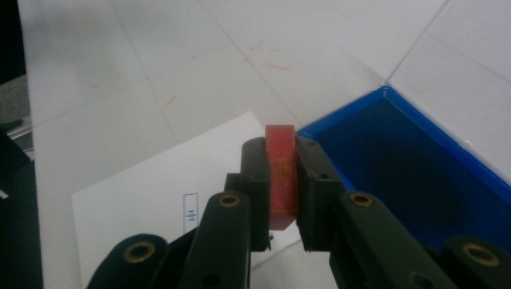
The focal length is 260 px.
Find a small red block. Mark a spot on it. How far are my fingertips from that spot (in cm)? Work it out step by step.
Where the fingertips would meet: at (275, 159), depth ≈ 11.2 cm
Small red block: at (281, 175), depth ≈ 9.3 cm
Ahead = object depth - fingertip depth = 9.3 - 11.2 = -1.9 cm
Right of the fingertips ≈ 0.0 cm
Down from the fingertips ≈ 0.4 cm
Straight-line distance = √(ahead² + right² + down²) = √((-1.9)² + 0.0² + 0.4²) = 1.9 cm
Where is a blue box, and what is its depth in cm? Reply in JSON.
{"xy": [416, 163], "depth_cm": 16.4}
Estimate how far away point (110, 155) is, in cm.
20.5
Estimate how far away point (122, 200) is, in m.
0.18
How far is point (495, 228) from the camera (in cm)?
14.1
